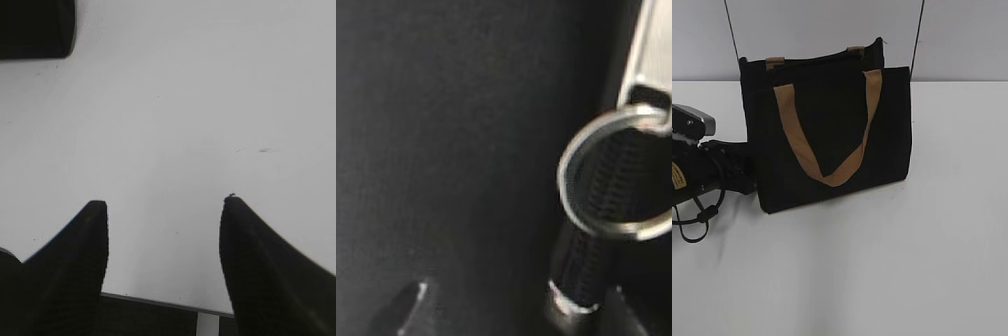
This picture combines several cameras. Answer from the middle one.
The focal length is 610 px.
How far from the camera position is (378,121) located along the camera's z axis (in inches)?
4.58

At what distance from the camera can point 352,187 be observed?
0.124m

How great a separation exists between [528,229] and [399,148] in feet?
0.096

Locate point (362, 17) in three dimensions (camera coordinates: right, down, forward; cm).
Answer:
(-2.5, -2.7, 10.9)

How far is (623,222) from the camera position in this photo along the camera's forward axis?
0.106 m

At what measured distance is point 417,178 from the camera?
0.119 meters

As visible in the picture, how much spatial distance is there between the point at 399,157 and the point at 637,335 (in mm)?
55

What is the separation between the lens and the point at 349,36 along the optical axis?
112 mm

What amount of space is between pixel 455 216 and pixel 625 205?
3.4 cm

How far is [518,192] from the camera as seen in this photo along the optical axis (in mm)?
116

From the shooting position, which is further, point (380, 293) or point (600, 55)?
point (380, 293)

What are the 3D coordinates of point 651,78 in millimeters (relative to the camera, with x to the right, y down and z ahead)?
(22, -14, 93)

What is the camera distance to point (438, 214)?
0.398 ft

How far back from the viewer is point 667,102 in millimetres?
96

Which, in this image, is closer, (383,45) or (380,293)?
(383,45)

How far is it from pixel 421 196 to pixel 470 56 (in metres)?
0.031

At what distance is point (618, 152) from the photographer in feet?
0.334

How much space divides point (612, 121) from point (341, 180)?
0.058 m

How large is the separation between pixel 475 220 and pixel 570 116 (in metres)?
0.029

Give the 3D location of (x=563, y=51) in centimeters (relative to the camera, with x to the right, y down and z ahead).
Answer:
(1.0, -2.0, 10.3)

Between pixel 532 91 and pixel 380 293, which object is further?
pixel 380 293
